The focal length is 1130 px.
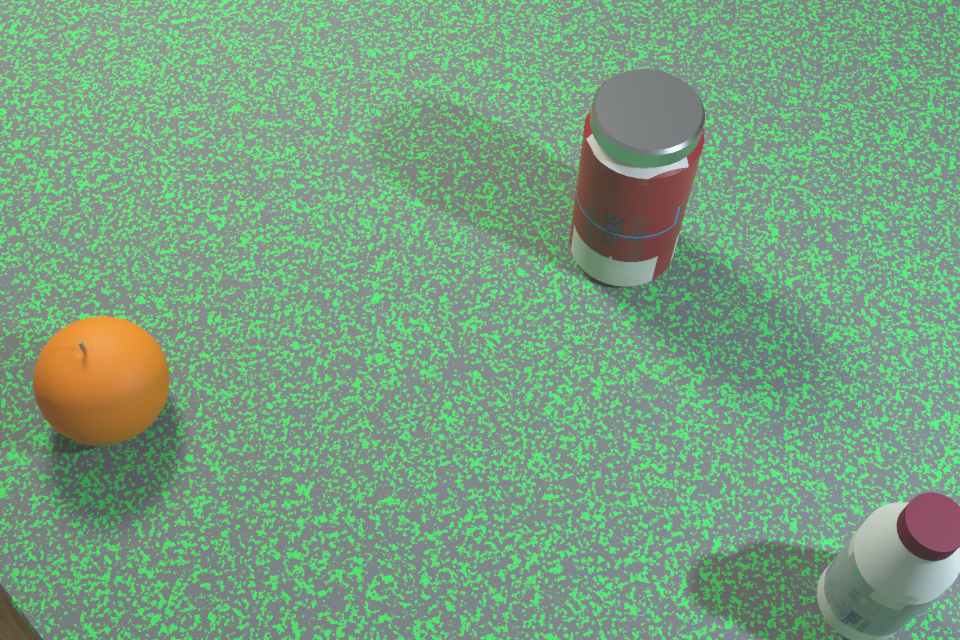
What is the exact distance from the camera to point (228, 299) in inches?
29.34

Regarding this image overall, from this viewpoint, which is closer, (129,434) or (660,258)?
(129,434)

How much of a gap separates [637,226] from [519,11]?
277 mm

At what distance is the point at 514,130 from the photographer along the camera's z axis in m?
0.822

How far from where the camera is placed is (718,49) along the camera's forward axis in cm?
86.5

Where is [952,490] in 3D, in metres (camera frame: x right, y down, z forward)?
(0.284, 0.103, 0.679)

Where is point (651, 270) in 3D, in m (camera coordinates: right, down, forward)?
(0.112, -0.032, 0.736)

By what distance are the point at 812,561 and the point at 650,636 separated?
0.351 ft

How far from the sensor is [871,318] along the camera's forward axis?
2.433 ft

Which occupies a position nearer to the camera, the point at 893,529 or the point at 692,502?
the point at 893,529

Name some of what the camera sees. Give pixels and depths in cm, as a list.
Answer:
- jar [635, 175]: 64.8 cm

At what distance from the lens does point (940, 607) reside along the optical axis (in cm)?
64.2

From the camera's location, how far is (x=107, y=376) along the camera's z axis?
63.9 centimetres

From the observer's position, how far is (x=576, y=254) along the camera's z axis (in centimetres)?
75.0

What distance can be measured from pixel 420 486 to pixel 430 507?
0.58 inches

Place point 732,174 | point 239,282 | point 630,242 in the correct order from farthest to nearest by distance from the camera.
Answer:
point 732,174 → point 239,282 → point 630,242

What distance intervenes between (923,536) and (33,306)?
0.555 meters

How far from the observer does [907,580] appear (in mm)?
555
